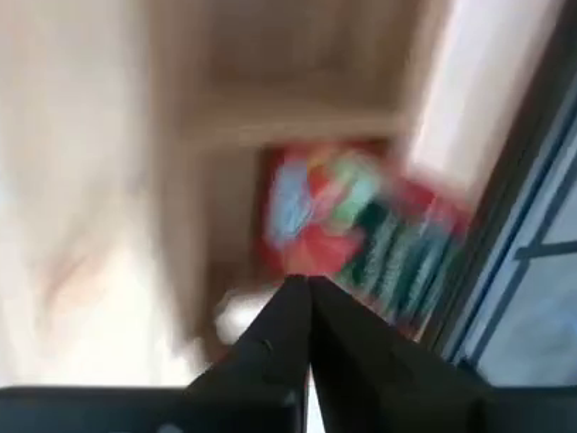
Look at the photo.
Q1. Find the depth of point 263,290. (in inches)
A1. 7.5in

Q2. In three-dimensional space, how far apart are point 290,74 and point 263,290 in inches?
A2. 3.4in

Q3. From the camera's point of view, which is nearer: point 529,334 or point 54,377?
A3. Point 54,377

Q4. What's the camera depth reading for point 62,58 in inches?
A4. 5.7in

Q5. Looking from the camera, how much further away is point 334,184 than point 259,122 in inches?
A5. 0.9in

Q6. Estimate the camera's range to point 290,74. (in inches)
A6. 7.0in

